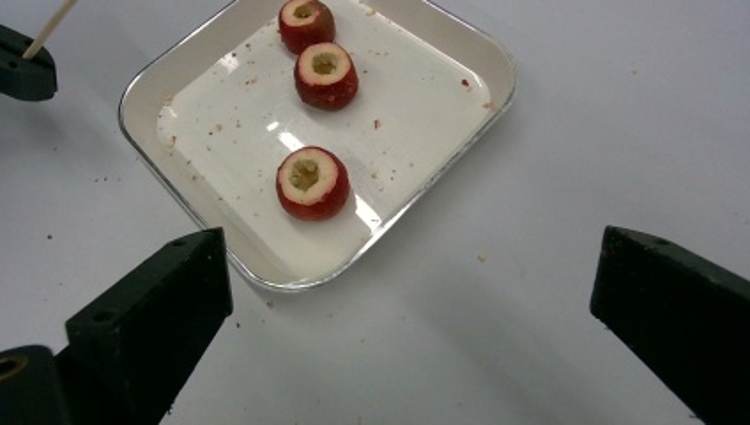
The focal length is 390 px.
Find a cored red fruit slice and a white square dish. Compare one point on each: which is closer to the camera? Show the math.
Cored red fruit slice: pixel (310, 174), depth ≈ 16.0 cm
White square dish: pixel (216, 119), depth ≈ 19.6 cm
Compare the depths: 16.0 < 19.6
Closer: cored red fruit slice
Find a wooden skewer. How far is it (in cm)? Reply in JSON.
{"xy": [39, 39], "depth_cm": 16.7}
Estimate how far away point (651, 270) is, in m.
0.075
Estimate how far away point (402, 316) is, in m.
0.153
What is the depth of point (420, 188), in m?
0.169
